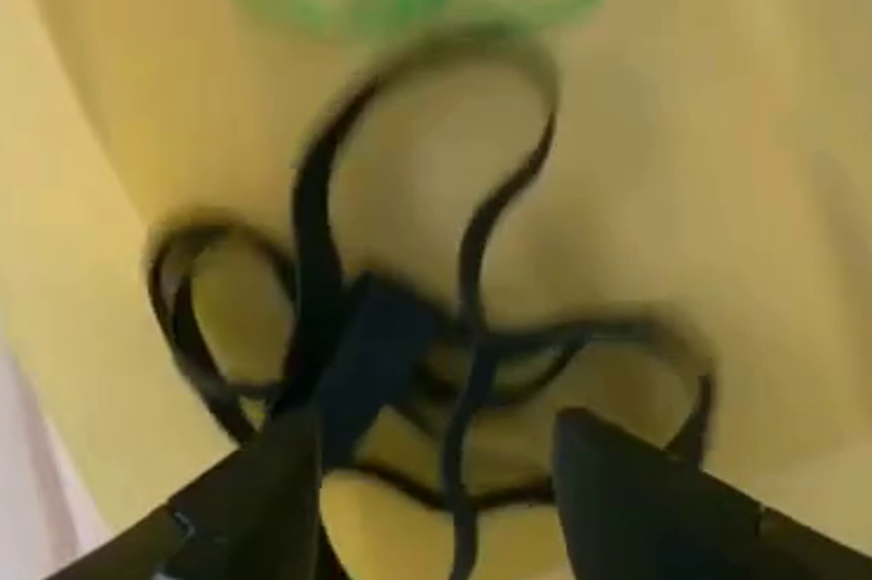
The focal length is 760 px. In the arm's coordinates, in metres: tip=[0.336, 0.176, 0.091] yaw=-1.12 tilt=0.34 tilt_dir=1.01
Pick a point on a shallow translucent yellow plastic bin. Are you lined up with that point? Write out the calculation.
Shallow translucent yellow plastic bin: pixel (814, 184)
Going straight down, the gripper lands at: (489, 370)
Error right in the picture ≈ 0.082 m
Error up in the picture ≈ 0.047 m
Picture right, in the arm's axes = (cos(yaw), sin(yaw)) = (cos(-1.12), sin(-1.12)) = (0.436, -0.900)
Picture up, in the arm's axes = (-sin(yaw), cos(yaw)) = (0.900, 0.436)
Move = error right · picture right + error up · picture up = 0.082 · (0.436, -0.900) + 0.047 · (0.900, 0.436) = (0.078, -0.053) m
Goal = tip + move = (0.336, 0.176) + (0.078, -0.053) = (0.414, 0.123) m
Distance to move = √(0.078² + (-0.053)²) = 0.094 m
Lined up (within 0.02 m)? 0.094 ≥ 0.02, so no
